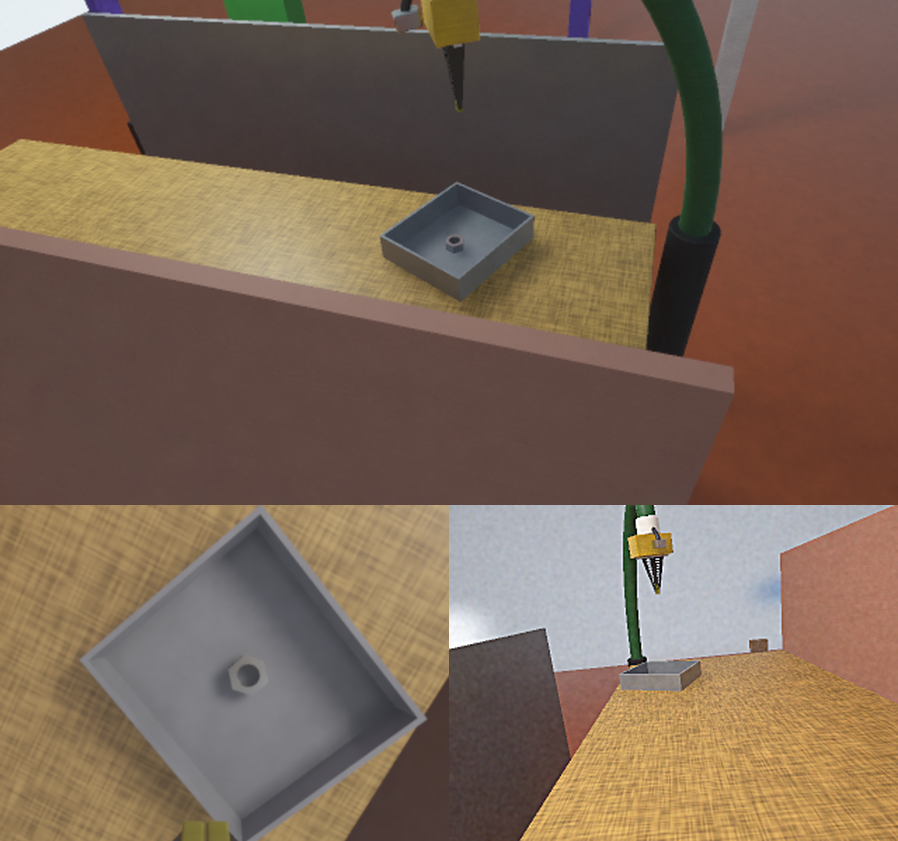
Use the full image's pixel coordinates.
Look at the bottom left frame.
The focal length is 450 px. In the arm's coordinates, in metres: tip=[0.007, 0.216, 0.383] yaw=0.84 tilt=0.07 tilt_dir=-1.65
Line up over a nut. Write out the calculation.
Nut: pixel (254, 686)
Spot straight below the gripper: (223, 695)
Error right in the picture ≈ 0.027 m
Error up in the picture ≈ 0.010 m
Picture right, in the arm's axes = (cos(yaw), sin(yaw)) = (cos(0.84), sin(0.84)) = (0.667, 0.745)
Picture up, in the arm's axes = (-sin(yaw), cos(yaw)) = (-0.745, 0.667)
Move = error right × picture right + error up × picture up = 0.027 × (0.667, 0.745) + 0.010 × (-0.745, 0.667) = (0.011, 0.027) m
Goal = tip + move = (0.007, 0.216) + (0.011, 0.027) = (0.018, 0.243) m
Distance to move = √(0.011² + 0.027²) = 0.029 m
Already lined up (within 0.02 m)? 0.029 ≥ 0.02, so no
